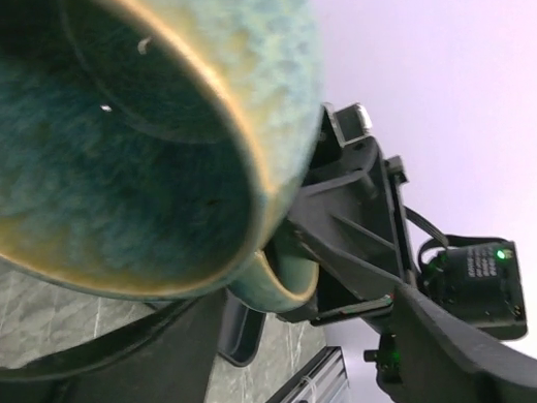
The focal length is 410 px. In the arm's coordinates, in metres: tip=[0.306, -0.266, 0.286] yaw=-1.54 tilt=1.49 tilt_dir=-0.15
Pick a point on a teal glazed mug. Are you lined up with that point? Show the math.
Teal glazed mug: at (157, 114)
Going straight down, the gripper lands at: (296, 291)
Error right in the picture ≈ -0.059 m
Error up in the picture ≈ 0.045 m
Picture right, in the arm's axes = (cos(yaw), sin(yaw)) = (cos(-1.54), sin(-1.54)) = (0.031, -1.000)
Picture up, in the arm's axes = (-sin(yaw), cos(yaw)) = (1.000, 0.031)
Move = error right × picture right + error up × picture up = -0.059 × (0.031, -1.000) + 0.045 × (1.000, 0.031) = (0.043, 0.060) m
Target = tip + move = (0.306, -0.266) + (0.043, 0.060) = (0.349, -0.206) m
Distance to move = √(0.043² + 0.060²) = 0.074 m
Lined up (within 0.02 m)? 0.074 ≥ 0.02, so no
